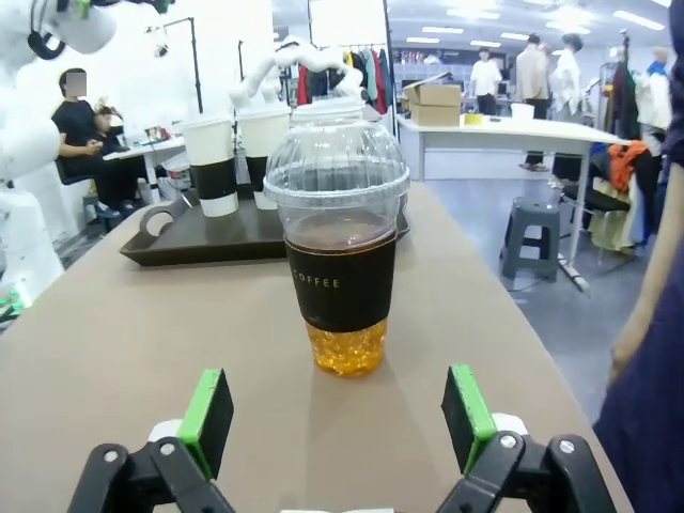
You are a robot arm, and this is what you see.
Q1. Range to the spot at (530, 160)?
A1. 428.8 centimetres.

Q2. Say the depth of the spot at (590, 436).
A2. 20.4 centimetres.

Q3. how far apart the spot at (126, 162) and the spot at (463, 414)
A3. 320.2 centimetres.

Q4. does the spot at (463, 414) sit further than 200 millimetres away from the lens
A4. No.

